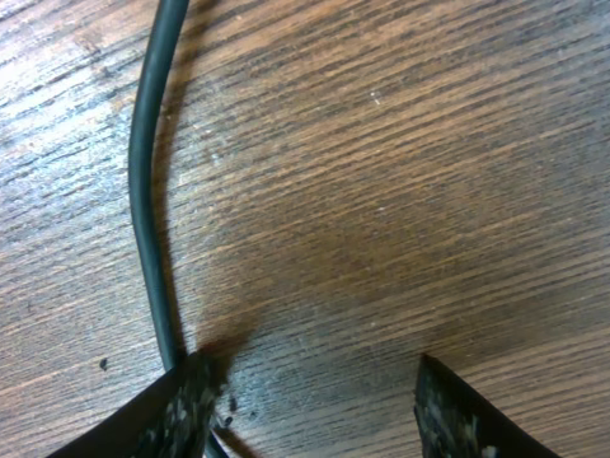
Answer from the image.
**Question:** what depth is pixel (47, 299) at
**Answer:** 9.2 centimeters

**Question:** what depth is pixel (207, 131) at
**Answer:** 7.7 centimeters

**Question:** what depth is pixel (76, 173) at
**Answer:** 8.1 centimeters

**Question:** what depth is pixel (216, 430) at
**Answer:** 10.5 centimeters

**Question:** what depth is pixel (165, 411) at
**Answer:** 6.9 centimeters

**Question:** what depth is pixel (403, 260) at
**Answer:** 8.5 centimeters

